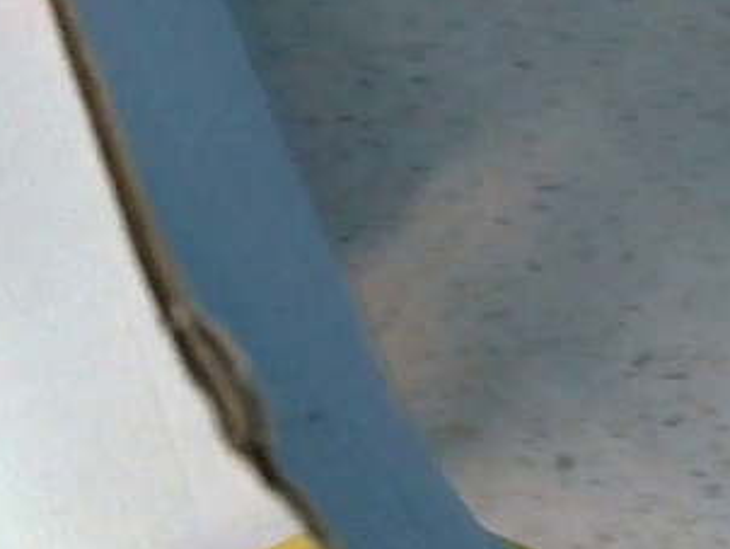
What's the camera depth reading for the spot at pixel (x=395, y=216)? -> 24.6 cm
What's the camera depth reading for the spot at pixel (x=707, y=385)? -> 22.7 cm
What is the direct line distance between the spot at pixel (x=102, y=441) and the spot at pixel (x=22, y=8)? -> 12.6 cm
